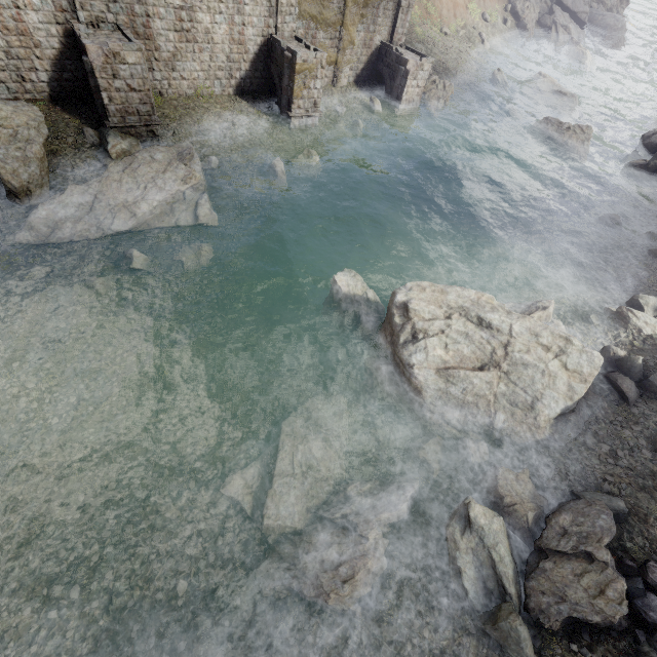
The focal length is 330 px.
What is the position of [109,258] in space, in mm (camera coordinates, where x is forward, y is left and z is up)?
(13117, 8752, 2808)

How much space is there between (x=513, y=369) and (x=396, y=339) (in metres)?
3.69

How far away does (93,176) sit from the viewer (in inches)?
579

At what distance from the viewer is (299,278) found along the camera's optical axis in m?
14.8

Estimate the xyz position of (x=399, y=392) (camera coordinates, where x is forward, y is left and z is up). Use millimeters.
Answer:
(11133, -2418, -2174)

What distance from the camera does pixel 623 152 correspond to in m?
27.0

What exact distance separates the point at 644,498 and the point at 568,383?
11.2 feet

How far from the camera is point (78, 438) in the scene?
9.60 meters

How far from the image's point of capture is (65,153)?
14.7 metres

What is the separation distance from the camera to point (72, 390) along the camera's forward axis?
10336 mm

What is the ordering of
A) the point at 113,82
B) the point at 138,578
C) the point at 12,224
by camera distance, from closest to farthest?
the point at 138,578, the point at 12,224, the point at 113,82

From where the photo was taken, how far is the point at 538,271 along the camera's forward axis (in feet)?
55.4

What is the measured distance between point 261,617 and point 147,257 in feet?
40.7

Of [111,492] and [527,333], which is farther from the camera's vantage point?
[527,333]

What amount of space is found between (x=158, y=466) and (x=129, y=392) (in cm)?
269

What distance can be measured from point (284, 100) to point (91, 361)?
18041mm

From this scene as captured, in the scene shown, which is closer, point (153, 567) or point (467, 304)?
point (153, 567)

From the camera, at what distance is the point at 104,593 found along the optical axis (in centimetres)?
764

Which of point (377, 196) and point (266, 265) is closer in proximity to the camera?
point (266, 265)

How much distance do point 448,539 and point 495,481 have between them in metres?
2.21

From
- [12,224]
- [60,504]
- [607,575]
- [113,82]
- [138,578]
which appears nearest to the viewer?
[607,575]

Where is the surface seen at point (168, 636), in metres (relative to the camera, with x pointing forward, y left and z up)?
(7.29, 3.54, -6.85)

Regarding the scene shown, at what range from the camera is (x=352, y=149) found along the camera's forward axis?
21297mm
